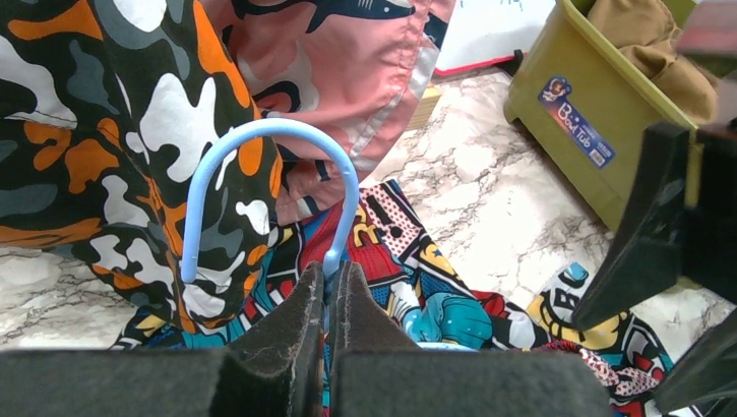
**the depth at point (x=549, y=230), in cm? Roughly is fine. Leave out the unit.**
52

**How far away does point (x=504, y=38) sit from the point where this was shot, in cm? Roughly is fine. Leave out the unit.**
65

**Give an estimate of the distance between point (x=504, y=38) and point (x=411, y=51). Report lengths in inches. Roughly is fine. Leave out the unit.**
18

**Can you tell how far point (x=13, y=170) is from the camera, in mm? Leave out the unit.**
192

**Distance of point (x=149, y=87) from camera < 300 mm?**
yes

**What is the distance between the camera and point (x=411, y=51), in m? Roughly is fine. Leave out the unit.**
0.25

